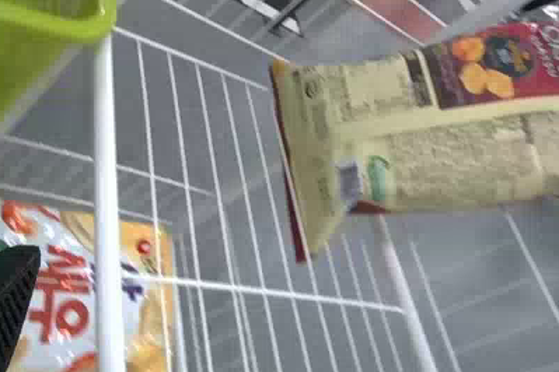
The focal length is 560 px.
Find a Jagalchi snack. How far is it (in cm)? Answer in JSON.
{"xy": [517, 111], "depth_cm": 35.6}
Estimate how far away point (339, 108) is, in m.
0.376
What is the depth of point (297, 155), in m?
0.394
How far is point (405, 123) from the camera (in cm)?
35.9
